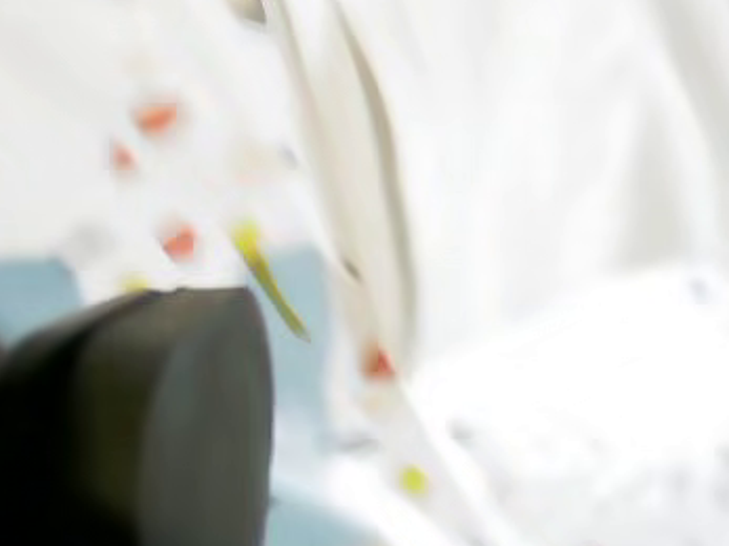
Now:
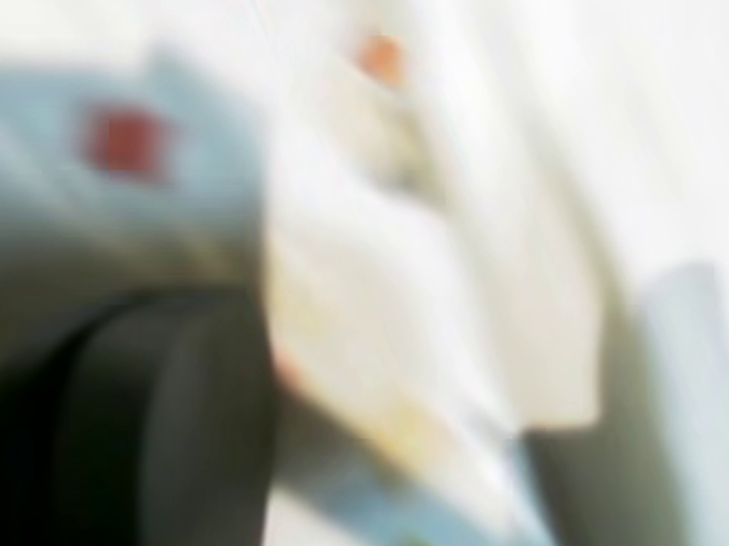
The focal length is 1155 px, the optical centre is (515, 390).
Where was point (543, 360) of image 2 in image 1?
[328, 125]
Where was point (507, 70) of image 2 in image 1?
out of view
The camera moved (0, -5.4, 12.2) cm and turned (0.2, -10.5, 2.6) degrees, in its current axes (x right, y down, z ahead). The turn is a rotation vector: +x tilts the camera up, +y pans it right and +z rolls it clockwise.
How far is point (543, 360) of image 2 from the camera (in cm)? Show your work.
Match in image 1: (328, 125)
Lens distortion: small
With the camera's turn undone = (328, 125) rotated by (-0.2, 10.5, -2.6) degrees = (530, 137)
Parallax in y = 137 - 360 = -223 px
Pixels from centre = 137 - 390 = -253 px
Depth = (focal length · move down - pixels from centre · move ahead) / parallax = (1155 · (-5.4) - (-253) · 12.2) / (-223) = (-6237 - (-3086.6)) / (-223) = -3150.4 / (-223) = 14.1 cm
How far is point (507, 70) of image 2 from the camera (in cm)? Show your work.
Match in image 1: out of view, so can't triangulate
Depth by eye ≈ 13.5 cm
